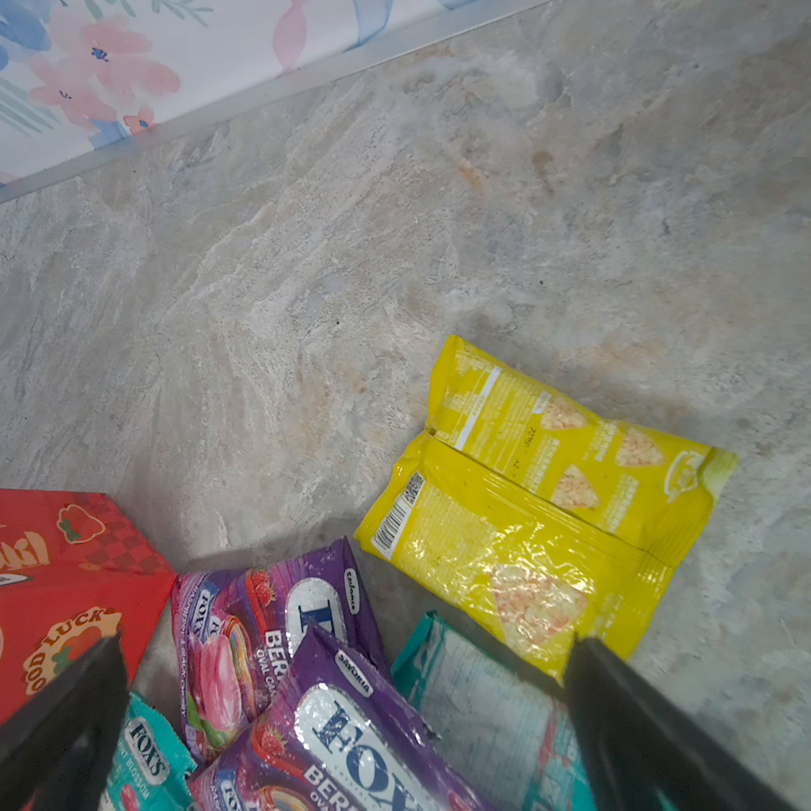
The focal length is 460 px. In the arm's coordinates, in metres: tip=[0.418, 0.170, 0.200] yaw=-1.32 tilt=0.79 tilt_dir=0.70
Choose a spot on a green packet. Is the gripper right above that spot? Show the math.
Green packet: pixel (503, 730)
Going straight down, the gripper lands at: (467, 574)
Error right in the picture ≈ 0.013 m
Error up in the picture ≈ -0.065 m
Picture right, in the arm's axes = (cos(yaw), sin(yaw)) = (cos(-1.32), sin(-1.32)) = (0.248, -0.969)
Picture up, in the arm's axes = (-sin(yaw), cos(yaw)) = (0.969, 0.248)
Move = error right × picture right + error up × picture up = 0.013 × (0.248, -0.969) + (-0.065) × (0.969, 0.248) = (-0.060, -0.029) m
Target = tip + move = (0.418, 0.170) + (-0.060, -0.029) = (0.358, 0.141) m
Distance to move = √((-0.060)² + (-0.029)²) = 0.067 m
Lined up (within 0.02 m)? 0.067 ≥ 0.02, so no
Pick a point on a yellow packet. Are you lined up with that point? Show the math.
Yellow packet: pixel (631, 477)
Going straight down, the gripper lands at: (467, 574)
Error right in the picture ≈ 0.077 m
Error up in the picture ≈ 0.043 m
Picture right, in the arm's axes = (cos(yaw), sin(yaw)) = (cos(-1.32), sin(-1.32)) = (0.248, -0.969)
Picture up, in the arm's axes = (-sin(yaw), cos(yaw)) = (0.969, 0.248)
Move = error right × picture right + error up × picture up = 0.077 × (0.248, -0.969) + 0.043 × (0.969, 0.248) = (0.061, -0.064) m
Target = tip + move = (0.418, 0.170) + (0.061, -0.064) = (0.479, 0.106) m
Distance to move = √(0.061² + (-0.064)²) = 0.088 m
Lined up (within 0.02 m)? 0.088 ≥ 0.02, so no
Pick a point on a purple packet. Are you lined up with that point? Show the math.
Purple packet: pixel (244, 613)
Going straight down, the gripper lands at: (467, 574)
Error right in the picture ≈ -0.136 m
Error up in the picture ≈ -0.026 m
Picture right, in the arm's axes = (cos(yaw), sin(yaw)) = (cos(-1.32), sin(-1.32)) = (0.248, -0.969)
Picture up, in the arm's axes = (-sin(yaw), cos(yaw)) = (0.969, 0.248)
Move = error right × picture right + error up × picture up = -0.136 × (0.248, -0.969) + (-0.026) × (0.969, 0.248) = (-0.059, 0.125) m
Target = tip + move = (0.418, 0.170) + (-0.059, 0.125) = (0.359, 0.295) m
Distance to move = √((-0.059)² + 0.125²) = 0.138 m
Lined up (within 0.02 m)? 0.138 ≥ 0.02, so no
